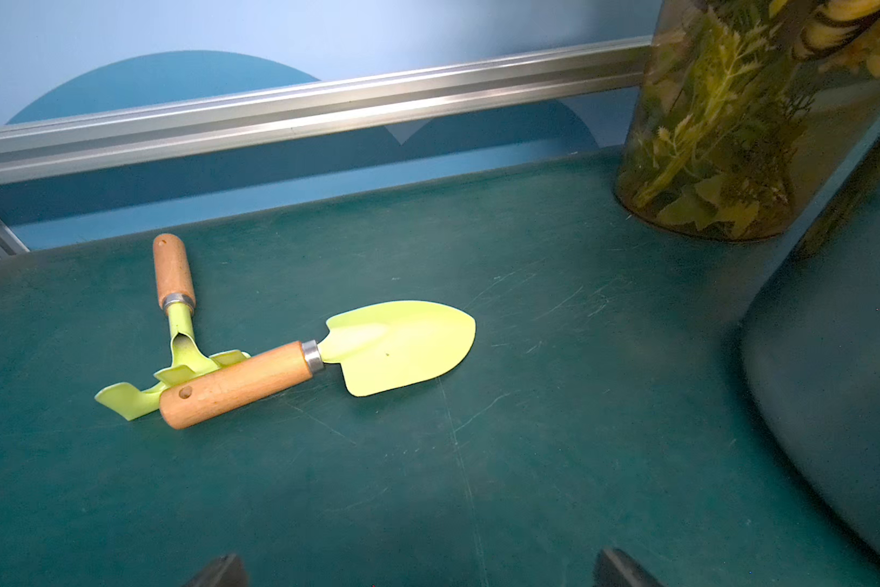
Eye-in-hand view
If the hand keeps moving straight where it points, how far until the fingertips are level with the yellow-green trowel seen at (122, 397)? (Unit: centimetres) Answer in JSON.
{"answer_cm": 9.8}
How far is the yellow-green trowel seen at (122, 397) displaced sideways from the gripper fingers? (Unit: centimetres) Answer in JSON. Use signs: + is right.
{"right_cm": -16.2}
